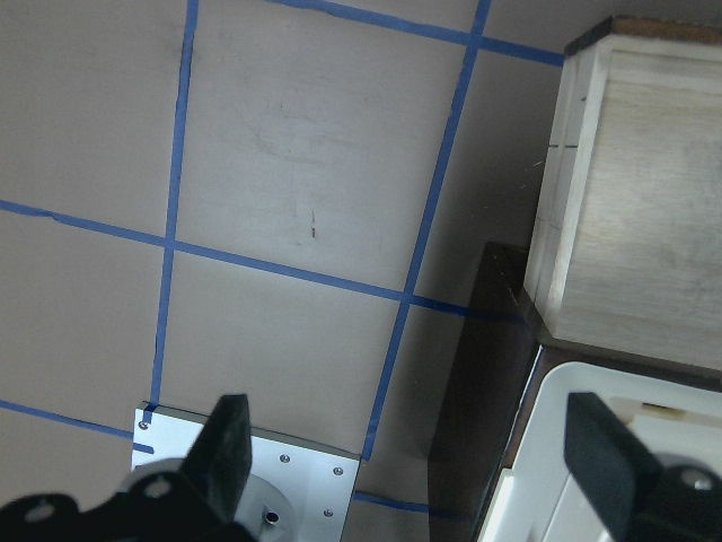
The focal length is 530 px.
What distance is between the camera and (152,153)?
487 millimetres

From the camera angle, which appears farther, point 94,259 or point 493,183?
point 94,259

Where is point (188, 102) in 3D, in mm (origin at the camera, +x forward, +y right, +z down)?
(469, -161, -149)

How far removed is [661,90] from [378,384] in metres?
0.363

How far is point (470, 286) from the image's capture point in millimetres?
505

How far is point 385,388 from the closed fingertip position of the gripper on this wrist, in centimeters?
40.0

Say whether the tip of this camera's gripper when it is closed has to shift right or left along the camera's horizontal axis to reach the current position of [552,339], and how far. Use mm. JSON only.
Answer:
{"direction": "right", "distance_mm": 92}

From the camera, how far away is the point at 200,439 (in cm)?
11.8

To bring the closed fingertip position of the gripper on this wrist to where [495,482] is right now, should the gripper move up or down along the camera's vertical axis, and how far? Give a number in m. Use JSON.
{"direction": "down", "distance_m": 0.090}

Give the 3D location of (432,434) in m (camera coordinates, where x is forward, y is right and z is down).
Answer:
(0.563, 0.067, 0.176)

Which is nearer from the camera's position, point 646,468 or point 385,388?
point 646,468

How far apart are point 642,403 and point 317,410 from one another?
36.6 cm

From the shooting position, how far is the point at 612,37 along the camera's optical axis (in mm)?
272

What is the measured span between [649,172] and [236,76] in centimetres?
33.6

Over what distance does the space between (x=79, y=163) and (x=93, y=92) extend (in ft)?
0.224

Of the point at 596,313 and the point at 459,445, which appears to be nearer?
the point at 596,313

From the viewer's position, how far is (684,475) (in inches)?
3.86

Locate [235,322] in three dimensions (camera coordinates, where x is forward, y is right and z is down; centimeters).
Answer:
(53.8, -13.7, 5.4)

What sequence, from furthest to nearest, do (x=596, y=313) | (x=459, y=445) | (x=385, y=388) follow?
(x=385, y=388), (x=459, y=445), (x=596, y=313)

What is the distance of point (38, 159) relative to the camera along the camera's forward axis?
0.498 meters

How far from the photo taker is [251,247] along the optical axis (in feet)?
1.674

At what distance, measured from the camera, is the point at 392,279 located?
50.9 cm

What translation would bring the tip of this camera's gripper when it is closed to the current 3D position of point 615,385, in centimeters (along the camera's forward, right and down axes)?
(11.7, 11.8, 2.2)

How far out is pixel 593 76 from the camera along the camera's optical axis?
289mm

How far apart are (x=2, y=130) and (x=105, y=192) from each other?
4.25 inches

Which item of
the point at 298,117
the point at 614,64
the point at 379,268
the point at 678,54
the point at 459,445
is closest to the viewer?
the point at 678,54

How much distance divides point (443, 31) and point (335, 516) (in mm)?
511
